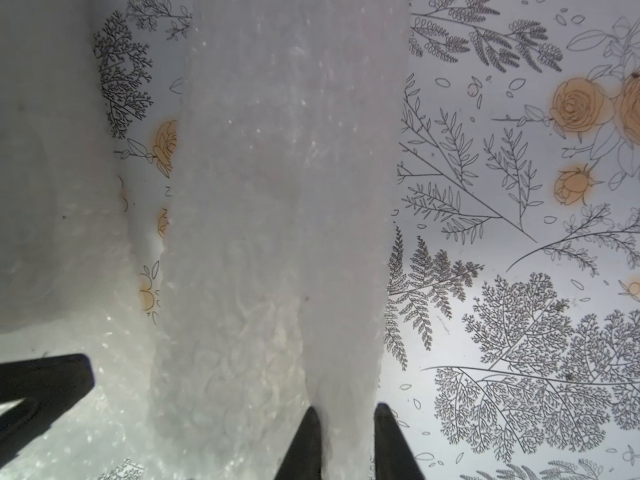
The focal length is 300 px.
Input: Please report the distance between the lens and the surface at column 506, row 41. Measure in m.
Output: 0.16 metres
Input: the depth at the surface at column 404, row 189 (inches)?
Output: 6 inches
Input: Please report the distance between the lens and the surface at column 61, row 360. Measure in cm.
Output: 11 centimetres
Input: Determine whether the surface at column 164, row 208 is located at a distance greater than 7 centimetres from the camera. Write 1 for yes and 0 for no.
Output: 1
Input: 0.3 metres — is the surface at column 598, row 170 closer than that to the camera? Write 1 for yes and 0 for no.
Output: 1
